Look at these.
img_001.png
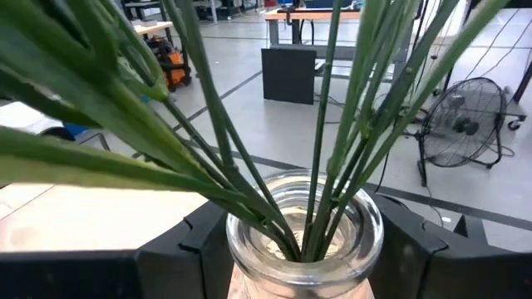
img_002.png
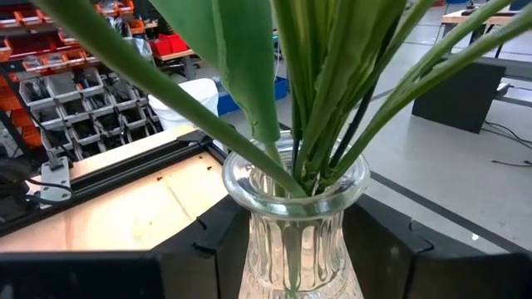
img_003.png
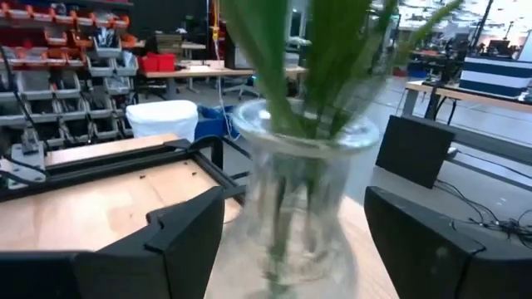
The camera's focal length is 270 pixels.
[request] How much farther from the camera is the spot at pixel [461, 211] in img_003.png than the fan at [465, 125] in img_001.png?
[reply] 41.0 centimeters
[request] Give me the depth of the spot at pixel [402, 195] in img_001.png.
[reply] 160.4 centimeters
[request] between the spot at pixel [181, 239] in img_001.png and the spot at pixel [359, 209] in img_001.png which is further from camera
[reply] the spot at pixel [359, 209] in img_001.png
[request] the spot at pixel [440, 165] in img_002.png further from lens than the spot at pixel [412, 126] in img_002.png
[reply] no
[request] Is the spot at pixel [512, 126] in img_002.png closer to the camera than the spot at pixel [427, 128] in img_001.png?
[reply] no
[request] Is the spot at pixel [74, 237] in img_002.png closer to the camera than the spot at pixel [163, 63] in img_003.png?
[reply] yes
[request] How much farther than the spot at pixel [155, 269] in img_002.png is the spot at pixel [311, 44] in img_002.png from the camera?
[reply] 3.1 centimeters
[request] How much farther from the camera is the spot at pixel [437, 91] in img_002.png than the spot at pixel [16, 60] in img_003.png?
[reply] 65.2 centimeters
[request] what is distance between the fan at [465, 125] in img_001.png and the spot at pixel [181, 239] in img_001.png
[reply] 198.2 centimeters
